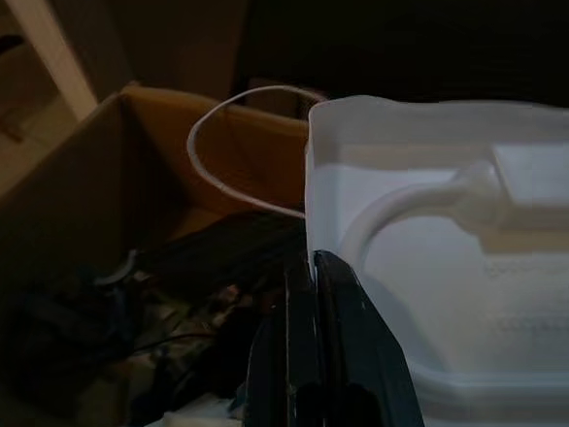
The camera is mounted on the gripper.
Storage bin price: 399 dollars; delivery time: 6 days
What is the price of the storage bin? The storage bin costs 399 dollars.
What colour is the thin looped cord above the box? White or pale grey
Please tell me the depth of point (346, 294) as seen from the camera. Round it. 8 cm
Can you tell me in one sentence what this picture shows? In a dimly lit scene, a dark gripper is at the edge of a white plastic tray-like object, with an open cardboard box of jumbled items beside it.
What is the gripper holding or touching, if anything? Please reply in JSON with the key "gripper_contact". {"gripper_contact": "the edge of a white plastic tray-like object"}
